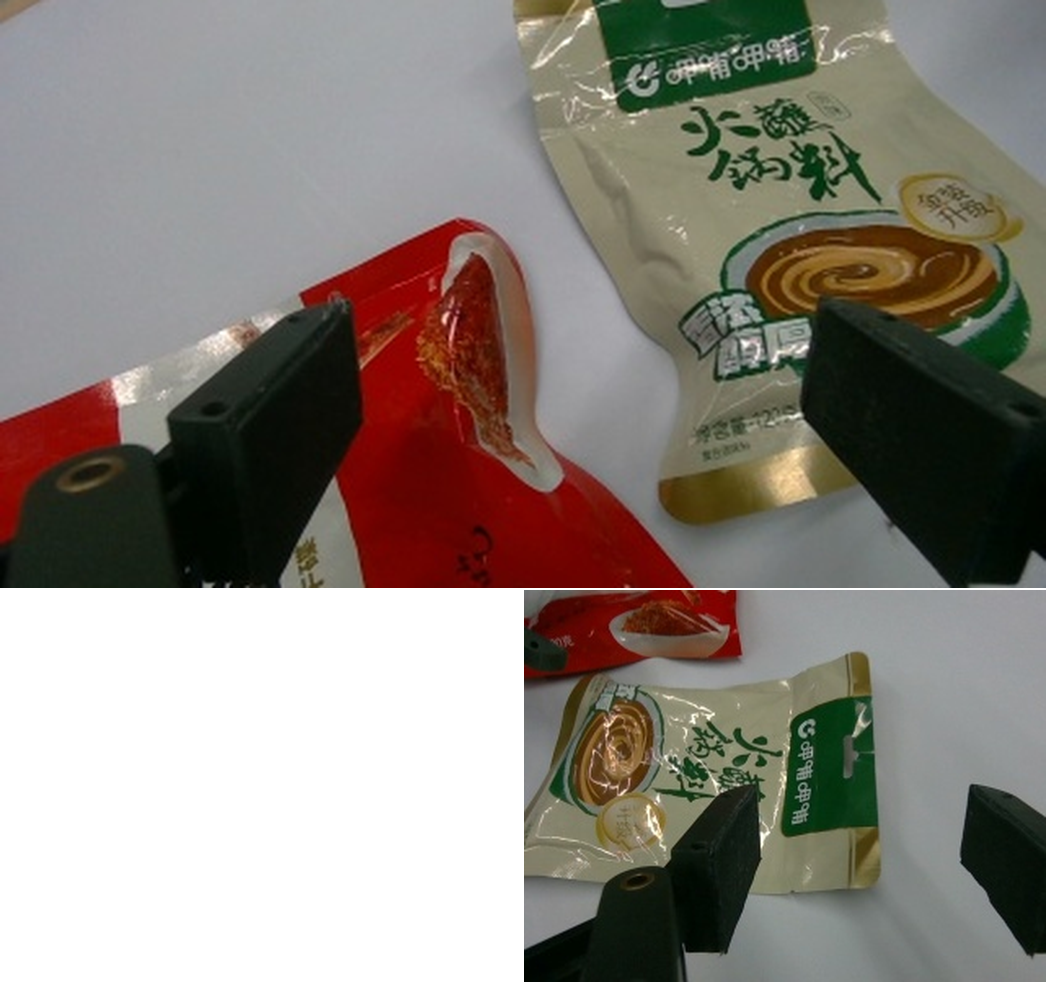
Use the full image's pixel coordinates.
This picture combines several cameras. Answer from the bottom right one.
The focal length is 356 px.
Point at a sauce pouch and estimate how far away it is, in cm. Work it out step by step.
Location: (707, 769)
Edge pixels: (539, 789), (873, 770)
Span in the image = √((873 − 539)² + (789 − 770)²) = 335 px
True span ≈ 16.4 cm
Depth = focal length × true span ÷ span in the image = 356 × 16.4 ÷ 335 = 17.4 cm
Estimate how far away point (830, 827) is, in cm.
16.1
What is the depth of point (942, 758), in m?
0.20
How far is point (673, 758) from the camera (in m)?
0.18
